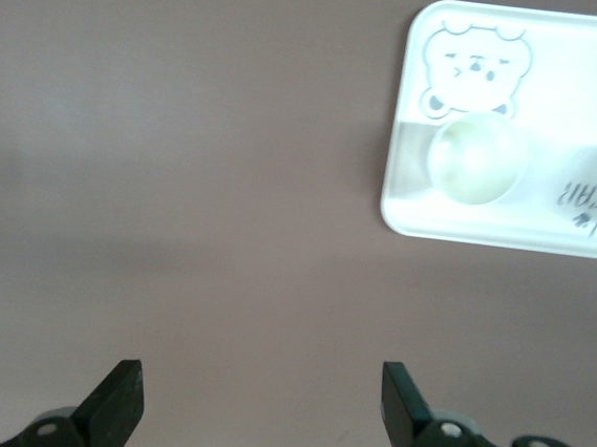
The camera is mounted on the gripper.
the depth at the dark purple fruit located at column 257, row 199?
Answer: I can't answer that: there isn't a dark purple fruit in the photo.
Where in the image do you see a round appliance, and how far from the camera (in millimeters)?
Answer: I can't tell, because I don't see any round appliance.
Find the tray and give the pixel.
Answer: column 578, row 79
